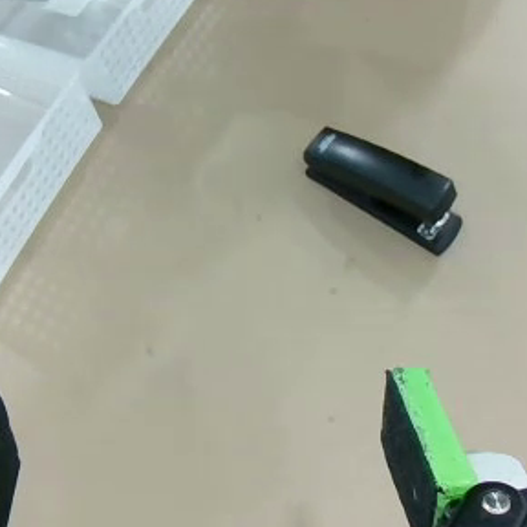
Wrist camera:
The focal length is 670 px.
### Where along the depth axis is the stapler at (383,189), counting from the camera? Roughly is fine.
approximately 0.43 meters

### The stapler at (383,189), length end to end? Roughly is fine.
approximately 0.12 meters

